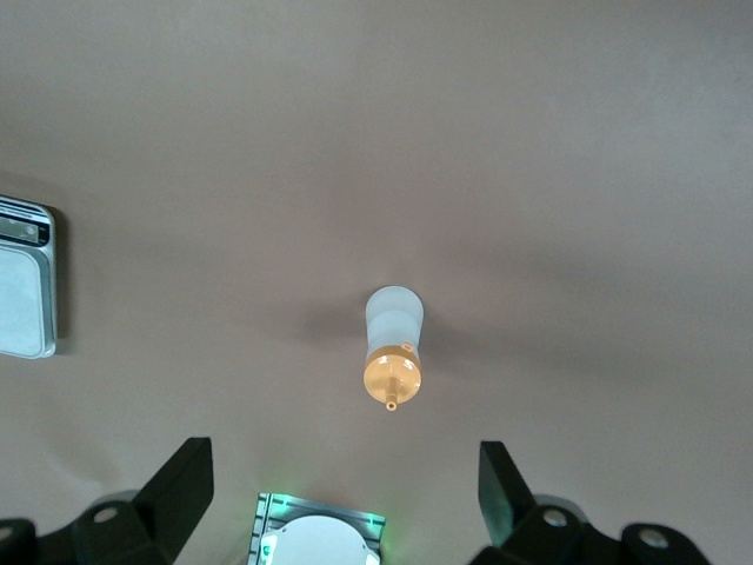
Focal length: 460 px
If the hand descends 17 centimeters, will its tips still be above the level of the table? Yes.
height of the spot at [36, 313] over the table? 3.6 centimeters.
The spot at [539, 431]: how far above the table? 0.0 centimeters.
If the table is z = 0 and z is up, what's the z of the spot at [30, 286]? 3.6 centimeters.
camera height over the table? 51.9 centimeters.
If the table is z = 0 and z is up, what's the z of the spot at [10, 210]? 2.0 centimeters.
